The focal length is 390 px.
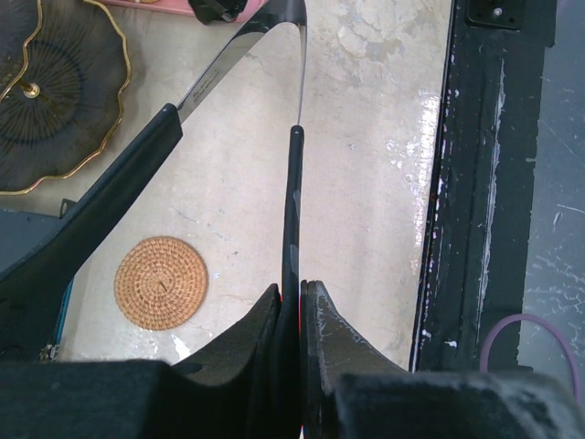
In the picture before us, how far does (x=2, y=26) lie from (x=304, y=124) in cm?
28.4

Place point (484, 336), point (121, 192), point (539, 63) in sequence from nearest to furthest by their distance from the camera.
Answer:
point (121, 192) < point (484, 336) < point (539, 63)

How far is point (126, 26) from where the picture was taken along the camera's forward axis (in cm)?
47.3

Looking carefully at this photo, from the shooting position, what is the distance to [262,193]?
0.45 meters

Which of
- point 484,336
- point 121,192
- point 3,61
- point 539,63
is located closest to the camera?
point 121,192

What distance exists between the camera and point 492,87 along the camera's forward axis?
0.45m

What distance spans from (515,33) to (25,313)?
0.55m

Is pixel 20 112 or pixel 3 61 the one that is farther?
pixel 20 112

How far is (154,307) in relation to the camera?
16.91 inches

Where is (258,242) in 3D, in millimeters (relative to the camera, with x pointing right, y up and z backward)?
(-37, -26, -441)

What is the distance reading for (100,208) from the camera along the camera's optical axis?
150mm

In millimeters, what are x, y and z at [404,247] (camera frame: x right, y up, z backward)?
(128, -32, -438)

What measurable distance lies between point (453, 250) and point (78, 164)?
16.31 inches

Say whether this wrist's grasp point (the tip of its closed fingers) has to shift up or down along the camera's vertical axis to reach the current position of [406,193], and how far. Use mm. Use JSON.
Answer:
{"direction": "up", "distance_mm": 56}

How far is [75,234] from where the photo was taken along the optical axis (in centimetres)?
14.5

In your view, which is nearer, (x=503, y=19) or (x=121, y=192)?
(x=121, y=192)

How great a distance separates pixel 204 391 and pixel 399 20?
20.46 inches

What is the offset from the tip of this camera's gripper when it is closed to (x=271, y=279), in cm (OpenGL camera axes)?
(-2.4, -4.0, -28.8)

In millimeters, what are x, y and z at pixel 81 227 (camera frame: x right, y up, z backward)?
(-76, -3, -146)

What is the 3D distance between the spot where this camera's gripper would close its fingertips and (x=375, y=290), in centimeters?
30.4

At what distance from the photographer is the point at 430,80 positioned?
0.46m

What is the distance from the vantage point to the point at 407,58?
0.46 m

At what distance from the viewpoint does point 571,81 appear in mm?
450

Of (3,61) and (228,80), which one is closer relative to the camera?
(3,61)

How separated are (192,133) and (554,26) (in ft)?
1.49

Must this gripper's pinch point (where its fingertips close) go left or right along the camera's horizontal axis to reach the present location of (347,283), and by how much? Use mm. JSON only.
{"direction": "right", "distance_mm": 60}

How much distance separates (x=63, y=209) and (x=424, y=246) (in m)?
0.39
